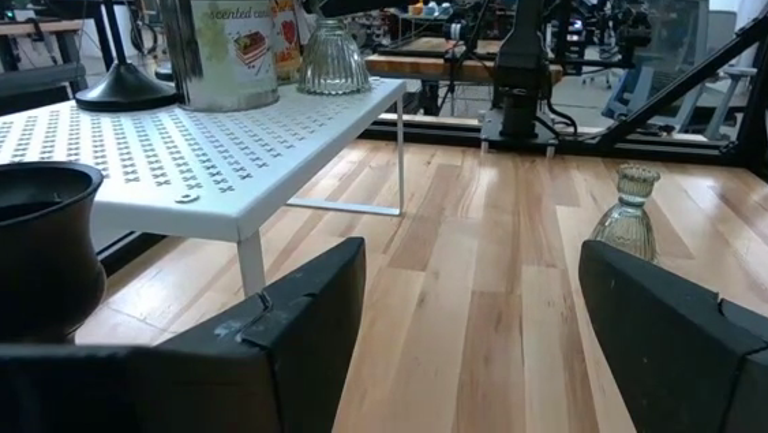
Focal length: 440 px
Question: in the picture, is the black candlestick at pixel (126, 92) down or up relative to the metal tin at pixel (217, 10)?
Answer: down

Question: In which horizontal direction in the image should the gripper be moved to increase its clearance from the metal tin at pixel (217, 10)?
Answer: right

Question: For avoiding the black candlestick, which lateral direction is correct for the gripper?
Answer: right

